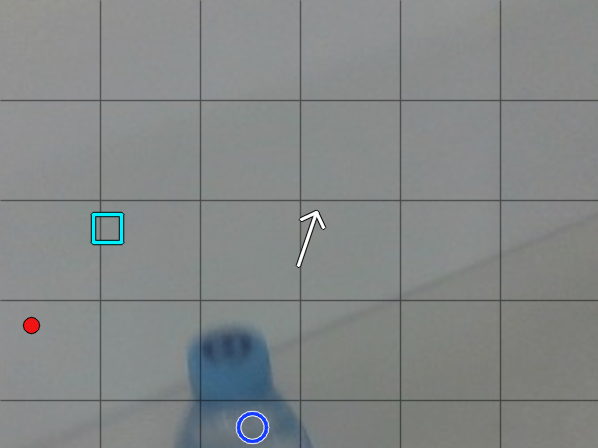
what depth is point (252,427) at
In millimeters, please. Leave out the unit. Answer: 373
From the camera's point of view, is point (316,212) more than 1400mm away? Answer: Nope.
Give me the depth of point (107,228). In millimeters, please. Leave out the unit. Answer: 536
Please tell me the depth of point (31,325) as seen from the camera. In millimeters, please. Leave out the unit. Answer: 538
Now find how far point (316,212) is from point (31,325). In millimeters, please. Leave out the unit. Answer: 182
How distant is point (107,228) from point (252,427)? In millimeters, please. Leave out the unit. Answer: 199
